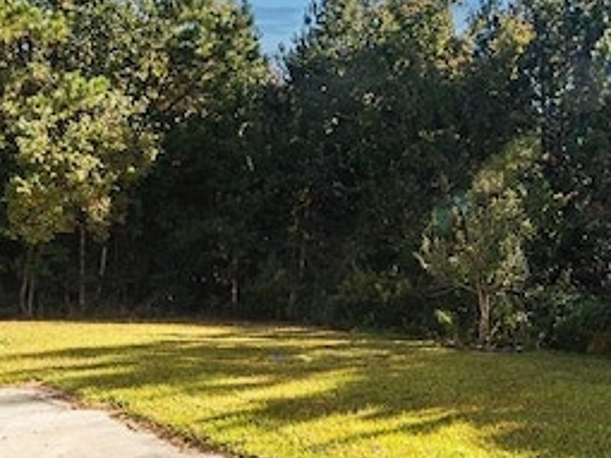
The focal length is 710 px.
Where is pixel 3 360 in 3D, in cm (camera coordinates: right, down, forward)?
(-351, 157, 853)

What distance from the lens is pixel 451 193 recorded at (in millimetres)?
14180

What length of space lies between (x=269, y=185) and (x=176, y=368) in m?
8.82

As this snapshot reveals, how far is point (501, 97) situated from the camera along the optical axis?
1498 cm

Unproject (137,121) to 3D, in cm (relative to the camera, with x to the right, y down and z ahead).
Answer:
(-361, -232, 1614)

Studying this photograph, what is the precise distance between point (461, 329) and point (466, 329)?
0.30ft

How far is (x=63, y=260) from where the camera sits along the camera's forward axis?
54.0ft

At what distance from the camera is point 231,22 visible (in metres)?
17.9

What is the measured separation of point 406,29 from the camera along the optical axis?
16.5 m

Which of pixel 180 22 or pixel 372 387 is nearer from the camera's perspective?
pixel 372 387

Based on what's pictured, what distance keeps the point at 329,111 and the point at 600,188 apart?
20.8 feet

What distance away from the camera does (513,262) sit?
10.0m

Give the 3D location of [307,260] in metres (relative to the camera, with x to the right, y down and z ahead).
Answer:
(0.11, 0.75, 16.42)

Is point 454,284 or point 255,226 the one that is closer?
point 454,284

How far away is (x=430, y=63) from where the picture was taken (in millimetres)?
15905

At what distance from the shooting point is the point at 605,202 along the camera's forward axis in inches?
505

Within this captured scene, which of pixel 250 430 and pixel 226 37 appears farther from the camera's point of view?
pixel 226 37

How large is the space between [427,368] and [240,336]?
4245mm

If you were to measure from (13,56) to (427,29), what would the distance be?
29.3 feet

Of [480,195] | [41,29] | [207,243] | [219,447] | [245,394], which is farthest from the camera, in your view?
[207,243]

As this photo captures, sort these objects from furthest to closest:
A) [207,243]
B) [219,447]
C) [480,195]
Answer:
[207,243]
[480,195]
[219,447]

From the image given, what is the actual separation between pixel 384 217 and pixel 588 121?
4.54 metres

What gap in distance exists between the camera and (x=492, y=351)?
34.3 ft
